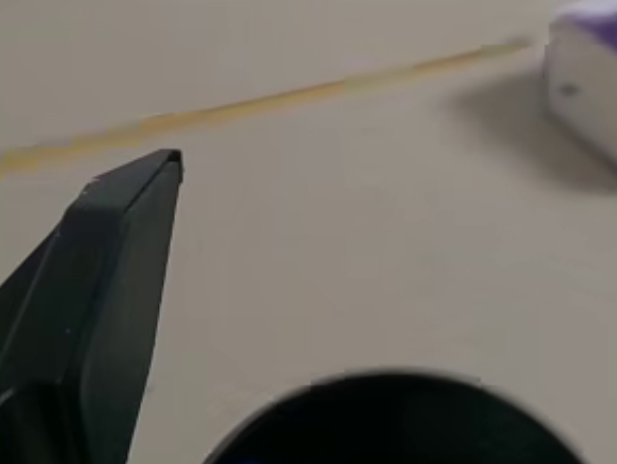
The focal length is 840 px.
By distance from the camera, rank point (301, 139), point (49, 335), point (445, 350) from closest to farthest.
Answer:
point (49, 335) → point (445, 350) → point (301, 139)

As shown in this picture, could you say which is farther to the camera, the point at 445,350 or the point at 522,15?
the point at 522,15

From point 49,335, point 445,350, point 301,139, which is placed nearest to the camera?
point 49,335

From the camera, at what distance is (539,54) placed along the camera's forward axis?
500 mm

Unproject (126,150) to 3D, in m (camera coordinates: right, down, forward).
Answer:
(-0.097, -0.044, 0.450)

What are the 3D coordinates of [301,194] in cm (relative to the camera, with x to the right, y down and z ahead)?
(-0.4, -1.9, 41.5)

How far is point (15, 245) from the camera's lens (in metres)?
0.400

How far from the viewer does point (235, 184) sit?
42.3 centimetres

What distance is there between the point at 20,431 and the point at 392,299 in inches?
11.42

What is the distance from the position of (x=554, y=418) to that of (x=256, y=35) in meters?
0.319

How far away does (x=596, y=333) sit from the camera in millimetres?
341

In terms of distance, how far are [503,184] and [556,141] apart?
48 mm

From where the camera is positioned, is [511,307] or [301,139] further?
[301,139]

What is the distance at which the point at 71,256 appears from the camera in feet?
0.305

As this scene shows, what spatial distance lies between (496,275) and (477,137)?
0.335ft

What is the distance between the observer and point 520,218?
1.290ft

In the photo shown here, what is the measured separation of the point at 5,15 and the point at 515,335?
1.365 ft

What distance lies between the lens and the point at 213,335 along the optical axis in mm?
354

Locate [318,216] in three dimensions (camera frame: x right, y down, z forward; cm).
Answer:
(0.5, -0.8, 40.2)

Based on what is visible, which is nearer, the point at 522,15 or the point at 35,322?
the point at 35,322

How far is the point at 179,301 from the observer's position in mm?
369

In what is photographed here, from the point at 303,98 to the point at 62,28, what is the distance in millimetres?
188

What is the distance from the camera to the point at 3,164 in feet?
1.467
